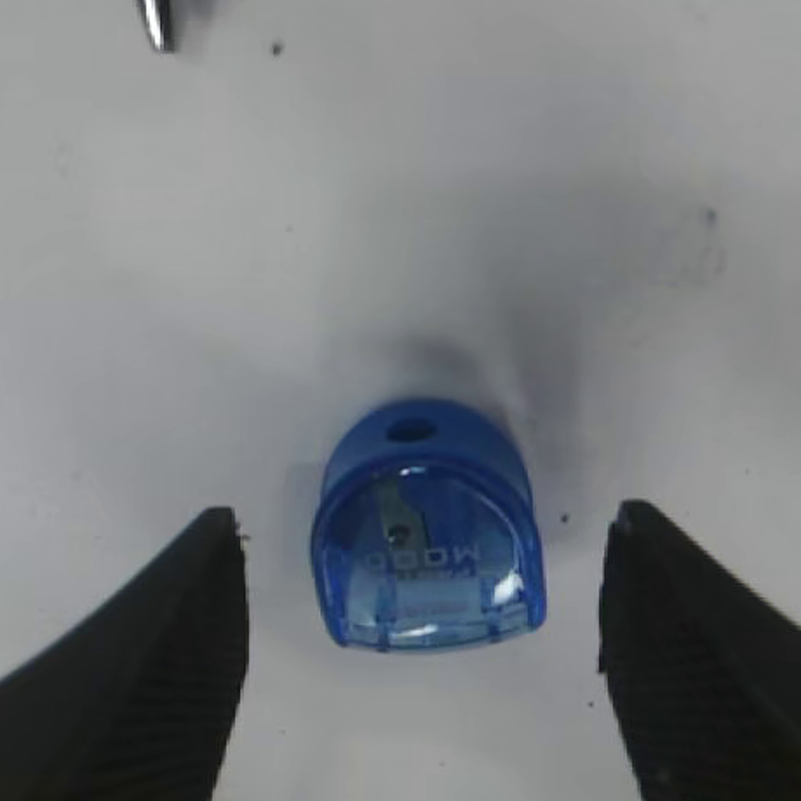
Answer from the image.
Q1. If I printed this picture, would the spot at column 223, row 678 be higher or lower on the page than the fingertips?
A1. lower

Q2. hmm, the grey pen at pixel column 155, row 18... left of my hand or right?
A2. left

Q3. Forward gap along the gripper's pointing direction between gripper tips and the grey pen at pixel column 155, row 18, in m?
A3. roughly 0.021 m

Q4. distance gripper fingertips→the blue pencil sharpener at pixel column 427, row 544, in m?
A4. roughly 0.011 m

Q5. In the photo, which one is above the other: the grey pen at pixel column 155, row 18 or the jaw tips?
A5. the grey pen at pixel column 155, row 18

